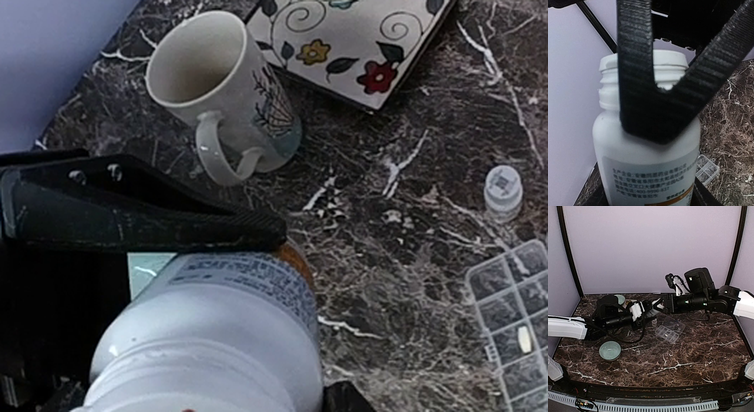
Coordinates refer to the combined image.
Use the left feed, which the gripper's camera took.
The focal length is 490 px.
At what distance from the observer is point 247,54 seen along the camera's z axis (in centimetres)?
34.3

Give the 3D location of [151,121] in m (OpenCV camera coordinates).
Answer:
(-0.143, -0.098, 0.553)

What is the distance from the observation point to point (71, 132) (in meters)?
0.609

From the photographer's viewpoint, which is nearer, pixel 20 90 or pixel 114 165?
pixel 114 165

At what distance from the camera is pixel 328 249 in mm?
410

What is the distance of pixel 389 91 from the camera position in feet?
1.379

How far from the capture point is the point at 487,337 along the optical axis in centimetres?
32.2

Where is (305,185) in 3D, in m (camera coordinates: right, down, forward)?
(0.028, -0.018, 0.441)

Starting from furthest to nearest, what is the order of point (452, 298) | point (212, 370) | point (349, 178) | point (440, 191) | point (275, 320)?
point (349, 178), point (440, 191), point (452, 298), point (275, 320), point (212, 370)

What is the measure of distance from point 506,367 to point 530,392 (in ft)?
0.090

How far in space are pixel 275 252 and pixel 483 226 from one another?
282mm

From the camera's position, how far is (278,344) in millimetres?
90

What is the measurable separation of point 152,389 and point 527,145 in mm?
385

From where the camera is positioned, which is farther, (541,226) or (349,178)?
(349,178)

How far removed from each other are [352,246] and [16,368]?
303mm

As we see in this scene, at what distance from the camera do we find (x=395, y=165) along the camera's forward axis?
1.352 ft

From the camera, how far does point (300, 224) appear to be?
1.408 ft

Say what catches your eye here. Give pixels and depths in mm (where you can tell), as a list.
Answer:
- clear compartmented organiser box (493, 308)
- dark marbled bench (447, 73): 421 mm
